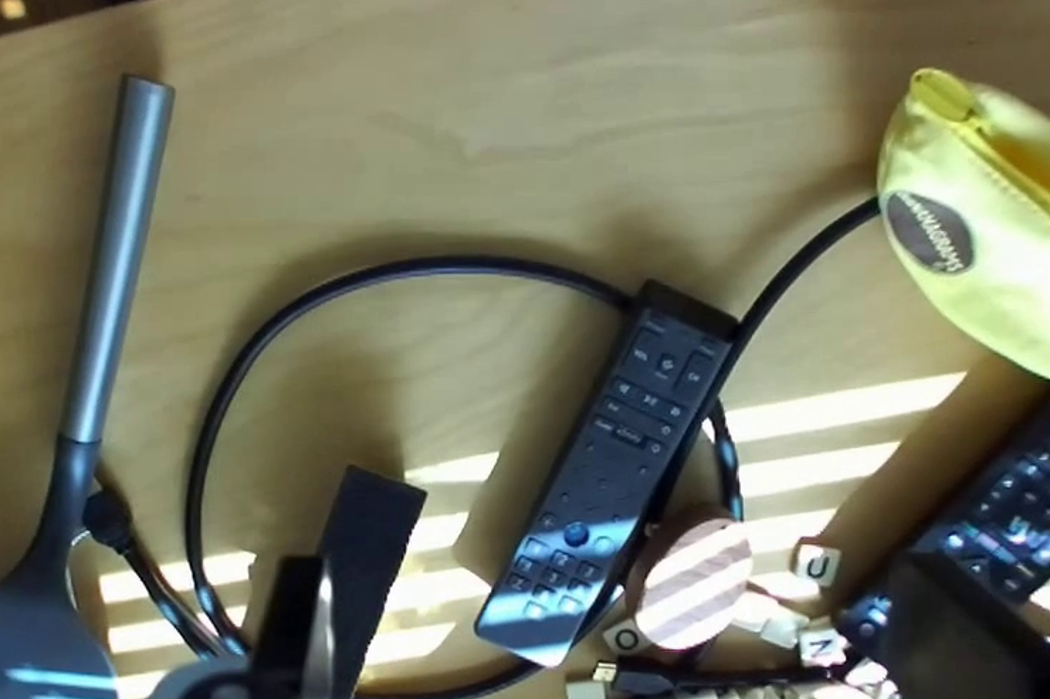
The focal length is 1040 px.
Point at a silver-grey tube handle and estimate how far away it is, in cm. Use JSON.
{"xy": [144, 107], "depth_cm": 42.0}
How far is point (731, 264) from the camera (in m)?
0.457
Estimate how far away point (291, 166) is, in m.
0.450
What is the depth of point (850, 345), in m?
0.469
